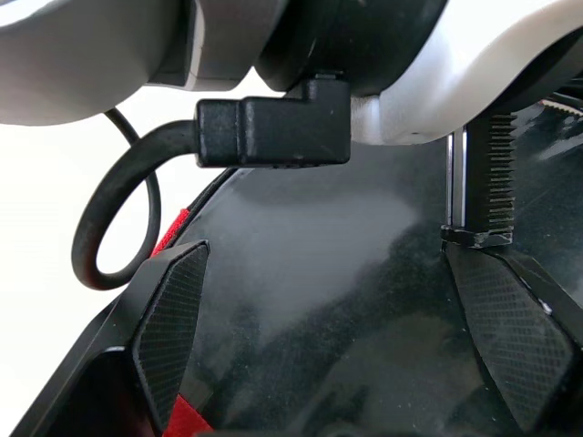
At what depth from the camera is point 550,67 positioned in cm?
6.8

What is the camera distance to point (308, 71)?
0.063 metres

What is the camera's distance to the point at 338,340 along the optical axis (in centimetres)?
10.4

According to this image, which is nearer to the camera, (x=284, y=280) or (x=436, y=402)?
(x=436, y=402)

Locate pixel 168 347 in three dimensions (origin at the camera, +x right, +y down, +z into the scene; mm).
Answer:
(-23, 26, 72)

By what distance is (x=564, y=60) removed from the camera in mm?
67

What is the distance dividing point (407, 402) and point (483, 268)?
0.126 feet

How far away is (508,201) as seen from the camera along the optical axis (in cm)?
8.7

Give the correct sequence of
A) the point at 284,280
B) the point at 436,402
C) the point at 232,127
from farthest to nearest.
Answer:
the point at 284,280
the point at 436,402
the point at 232,127

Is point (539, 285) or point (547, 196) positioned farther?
point (547, 196)

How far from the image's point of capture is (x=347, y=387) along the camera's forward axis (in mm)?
97

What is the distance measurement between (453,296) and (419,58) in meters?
0.066

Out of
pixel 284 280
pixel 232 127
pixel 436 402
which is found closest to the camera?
pixel 232 127

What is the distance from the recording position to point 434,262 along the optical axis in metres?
0.107

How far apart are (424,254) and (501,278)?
0.113ft

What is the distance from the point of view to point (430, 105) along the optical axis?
0.064 meters

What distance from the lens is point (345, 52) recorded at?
6.1 centimetres

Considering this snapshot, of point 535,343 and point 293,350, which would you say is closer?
point 535,343

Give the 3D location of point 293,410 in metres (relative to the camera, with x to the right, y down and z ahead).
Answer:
(0.002, 0.052, 0.097)

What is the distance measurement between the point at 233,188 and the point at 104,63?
0.106 meters

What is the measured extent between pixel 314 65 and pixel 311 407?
0.085m

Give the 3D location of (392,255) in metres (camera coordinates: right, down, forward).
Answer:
(0.033, 0.012, 0.113)

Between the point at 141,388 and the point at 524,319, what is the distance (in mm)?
72
